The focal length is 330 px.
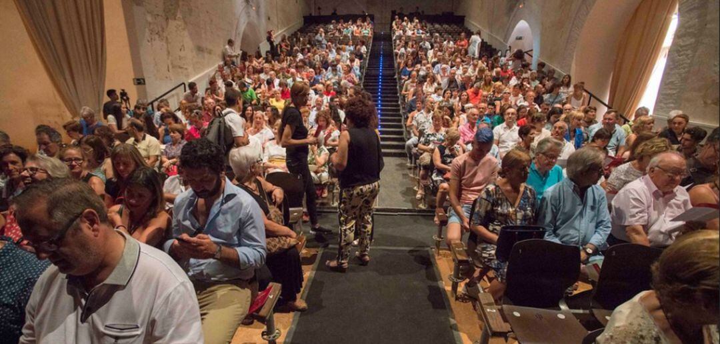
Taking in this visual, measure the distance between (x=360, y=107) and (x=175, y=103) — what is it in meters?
8.21

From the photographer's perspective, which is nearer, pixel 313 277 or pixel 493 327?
pixel 493 327

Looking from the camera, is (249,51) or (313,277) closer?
(313,277)

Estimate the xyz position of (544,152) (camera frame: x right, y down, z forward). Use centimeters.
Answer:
(164, -17, 290)

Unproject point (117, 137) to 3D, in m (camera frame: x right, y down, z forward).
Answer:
(-4.43, -0.64, 5.96)

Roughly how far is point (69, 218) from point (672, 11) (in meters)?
11.2

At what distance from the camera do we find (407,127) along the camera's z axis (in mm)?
7648

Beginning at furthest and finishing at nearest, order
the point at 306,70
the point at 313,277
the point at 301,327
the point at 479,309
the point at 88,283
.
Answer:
the point at 306,70 > the point at 313,277 > the point at 301,327 > the point at 479,309 > the point at 88,283

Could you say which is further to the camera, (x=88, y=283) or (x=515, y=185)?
(x=515, y=185)

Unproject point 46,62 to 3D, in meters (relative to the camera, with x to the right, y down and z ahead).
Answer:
(-5.98, -2.09, 6.23)

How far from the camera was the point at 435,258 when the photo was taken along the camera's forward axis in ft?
12.4

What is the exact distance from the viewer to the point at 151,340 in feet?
3.73

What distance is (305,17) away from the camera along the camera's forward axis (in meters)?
24.7

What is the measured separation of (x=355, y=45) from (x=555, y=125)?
12016 millimetres

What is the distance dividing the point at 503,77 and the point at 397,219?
22.9 ft

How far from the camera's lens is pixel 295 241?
8.27 feet

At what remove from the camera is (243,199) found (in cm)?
188

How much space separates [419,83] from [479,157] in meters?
6.37

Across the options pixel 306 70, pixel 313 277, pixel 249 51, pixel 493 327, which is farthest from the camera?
pixel 249 51

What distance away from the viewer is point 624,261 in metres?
2.09

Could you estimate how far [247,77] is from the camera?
10.5 meters

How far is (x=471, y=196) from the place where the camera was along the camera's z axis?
123 inches

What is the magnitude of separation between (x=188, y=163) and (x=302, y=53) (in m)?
13.3
